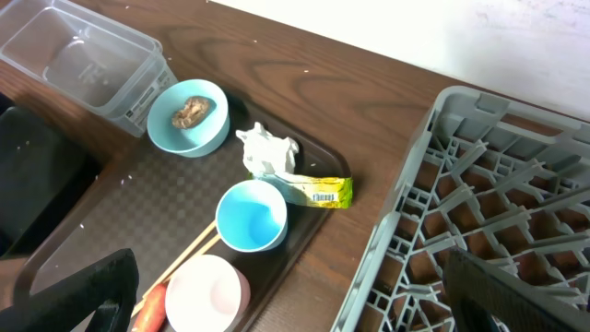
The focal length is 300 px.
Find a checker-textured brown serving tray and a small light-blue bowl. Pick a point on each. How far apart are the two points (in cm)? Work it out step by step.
Checker-textured brown serving tray: at (146, 211), depth ≈ 42.6 cm
Small light-blue bowl: at (194, 142), depth ≈ 45.7 cm
Difference across the image ≈ 11.7 cm
Depth difference = 45.7 − 42.6 = 3.1 cm
Distance = √(difference across the image² + depth difference²) = √(11.7² + 3.1²) = 12.1 cm
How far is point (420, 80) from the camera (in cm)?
45.5
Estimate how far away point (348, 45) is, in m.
0.498
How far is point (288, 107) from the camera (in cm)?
46.6
